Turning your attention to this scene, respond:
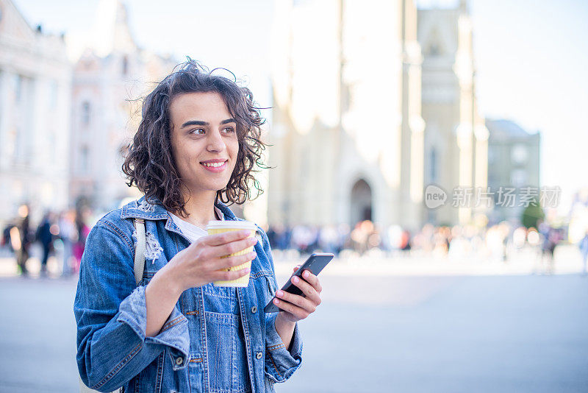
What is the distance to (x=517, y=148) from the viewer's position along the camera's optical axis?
2496 inches

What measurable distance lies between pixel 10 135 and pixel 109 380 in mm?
33873

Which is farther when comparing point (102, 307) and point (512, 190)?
point (512, 190)

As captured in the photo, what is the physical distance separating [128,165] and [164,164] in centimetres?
20

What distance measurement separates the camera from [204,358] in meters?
1.89

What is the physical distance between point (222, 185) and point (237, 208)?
4543cm

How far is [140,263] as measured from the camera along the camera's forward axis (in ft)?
6.09

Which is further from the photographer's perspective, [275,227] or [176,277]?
[275,227]

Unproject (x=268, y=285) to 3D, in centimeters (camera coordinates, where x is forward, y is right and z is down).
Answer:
(220, -10, 34)

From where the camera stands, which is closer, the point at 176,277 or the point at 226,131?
the point at 176,277

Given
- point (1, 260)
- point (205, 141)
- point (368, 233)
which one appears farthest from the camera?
point (368, 233)

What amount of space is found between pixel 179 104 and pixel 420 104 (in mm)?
38052

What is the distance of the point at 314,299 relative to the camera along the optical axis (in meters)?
2.04

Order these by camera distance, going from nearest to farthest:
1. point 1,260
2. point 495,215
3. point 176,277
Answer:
1. point 176,277
2. point 1,260
3. point 495,215

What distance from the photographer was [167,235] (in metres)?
1.98

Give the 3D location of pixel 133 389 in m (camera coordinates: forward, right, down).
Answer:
(1.85, -0.52, 0.63)

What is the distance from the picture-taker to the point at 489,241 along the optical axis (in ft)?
87.0

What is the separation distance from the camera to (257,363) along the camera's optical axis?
2.03 metres

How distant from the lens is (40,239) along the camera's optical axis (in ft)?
49.5

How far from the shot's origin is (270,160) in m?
41.2

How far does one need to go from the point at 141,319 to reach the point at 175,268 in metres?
0.20

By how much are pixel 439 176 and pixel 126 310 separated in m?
40.2

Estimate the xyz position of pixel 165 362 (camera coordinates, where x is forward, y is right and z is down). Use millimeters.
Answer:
(1834, -412, 532)
